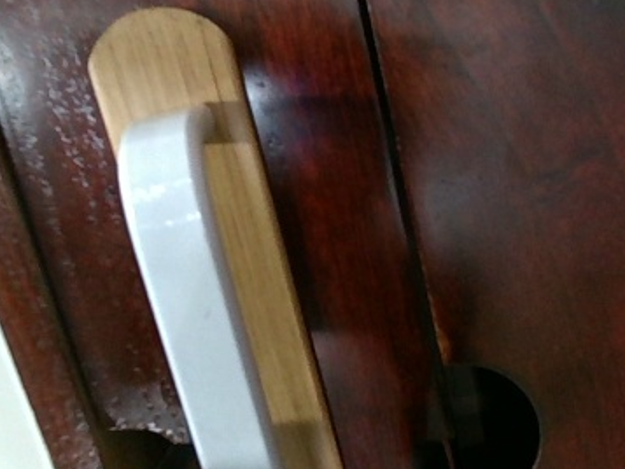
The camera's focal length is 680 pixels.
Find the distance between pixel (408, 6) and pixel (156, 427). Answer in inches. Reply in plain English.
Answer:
A string stretched from pixel (408, 6) to pixel (156, 427) would measure 4.4in.
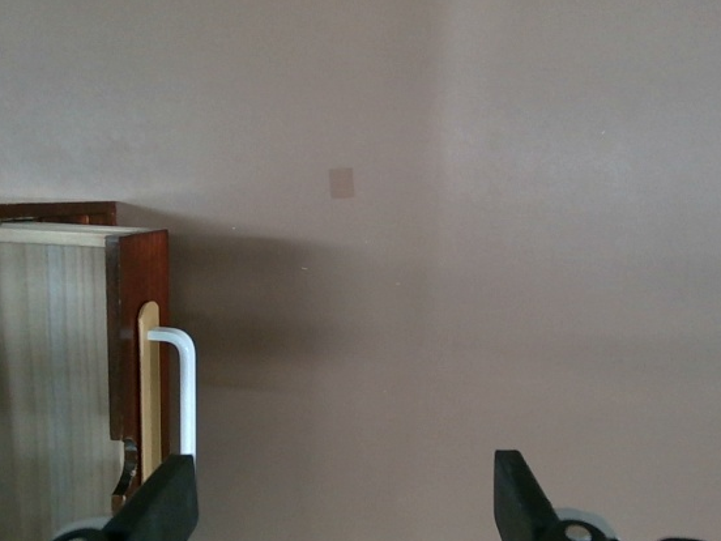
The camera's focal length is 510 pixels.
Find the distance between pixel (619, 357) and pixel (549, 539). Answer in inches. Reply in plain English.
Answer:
A string stretched from pixel (619, 357) to pixel (549, 539) would measure 19.0in.
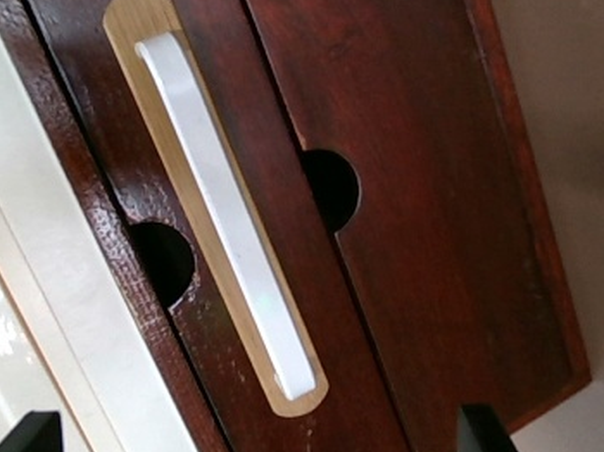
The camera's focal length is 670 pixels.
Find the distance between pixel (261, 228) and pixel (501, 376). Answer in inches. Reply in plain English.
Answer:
A string stretched from pixel (261, 228) to pixel (501, 376) would measure 6.8in.
